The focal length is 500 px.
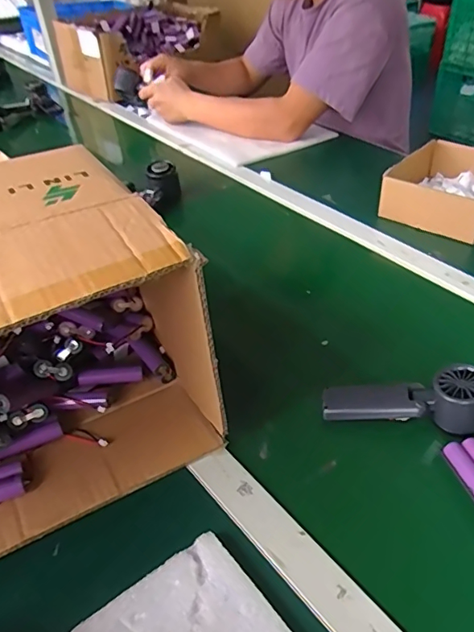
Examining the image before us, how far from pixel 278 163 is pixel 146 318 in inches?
24.58

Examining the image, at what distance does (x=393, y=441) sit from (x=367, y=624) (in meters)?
0.219

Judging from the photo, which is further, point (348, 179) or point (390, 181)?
point (348, 179)

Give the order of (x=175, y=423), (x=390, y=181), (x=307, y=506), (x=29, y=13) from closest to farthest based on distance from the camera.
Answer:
(x=175, y=423), (x=307, y=506), (x=390, y=181), (x=29, y=13)

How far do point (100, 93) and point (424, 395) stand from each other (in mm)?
1337

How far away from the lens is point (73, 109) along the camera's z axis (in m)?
1.509

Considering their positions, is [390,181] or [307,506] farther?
[390,181]

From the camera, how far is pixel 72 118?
4.993 feet

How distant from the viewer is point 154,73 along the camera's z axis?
1.220 metres

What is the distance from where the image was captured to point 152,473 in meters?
0.473

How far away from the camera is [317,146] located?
114.1 centimetres

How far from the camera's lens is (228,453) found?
0.487 metres

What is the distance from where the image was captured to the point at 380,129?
1.193m

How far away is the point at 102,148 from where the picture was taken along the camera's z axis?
1.503 metres

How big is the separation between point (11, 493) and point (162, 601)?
17.5 cm

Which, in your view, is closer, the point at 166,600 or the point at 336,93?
the point at 166,600

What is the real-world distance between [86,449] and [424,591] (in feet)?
1.328

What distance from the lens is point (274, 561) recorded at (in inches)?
15.71

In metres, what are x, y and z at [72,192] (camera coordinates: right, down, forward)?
(-0.138, -0.103, 0.448)

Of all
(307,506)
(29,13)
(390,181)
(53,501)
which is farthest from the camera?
(29,13)

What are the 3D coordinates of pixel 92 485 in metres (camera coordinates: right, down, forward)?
(-0.133, 0.158, 0.463)

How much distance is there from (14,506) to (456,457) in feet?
1.325

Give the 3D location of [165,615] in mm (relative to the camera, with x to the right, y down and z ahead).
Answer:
(-54, 225, 362)
